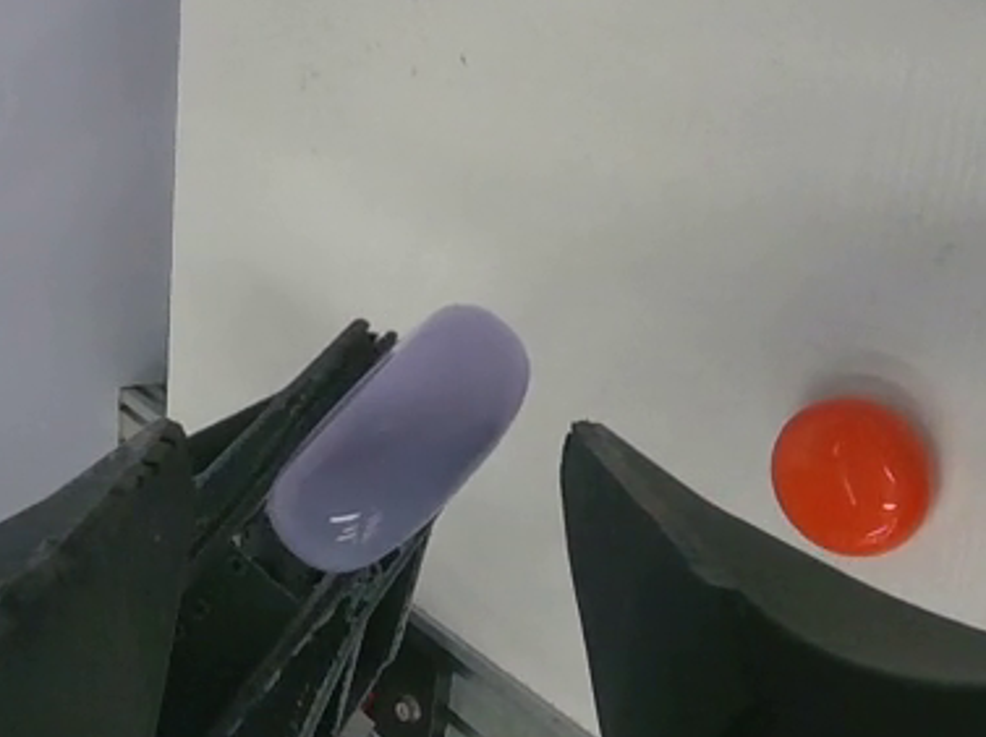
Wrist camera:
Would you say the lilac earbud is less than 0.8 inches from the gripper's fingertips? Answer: Yes.
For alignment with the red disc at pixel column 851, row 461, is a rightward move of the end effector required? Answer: Yes.
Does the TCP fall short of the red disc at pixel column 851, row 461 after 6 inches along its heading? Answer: No.
